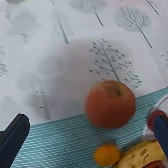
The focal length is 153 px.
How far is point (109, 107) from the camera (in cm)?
17.5
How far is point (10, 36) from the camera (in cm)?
27.3
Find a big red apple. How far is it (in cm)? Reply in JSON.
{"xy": [110, 104], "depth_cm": 17.6}
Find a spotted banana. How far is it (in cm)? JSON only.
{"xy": [136, 158], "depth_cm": 17.3}
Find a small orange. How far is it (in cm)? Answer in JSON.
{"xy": [106, 154], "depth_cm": 17.3}
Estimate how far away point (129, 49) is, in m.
0.285
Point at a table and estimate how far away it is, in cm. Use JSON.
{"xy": [41, 34], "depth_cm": 28.2}
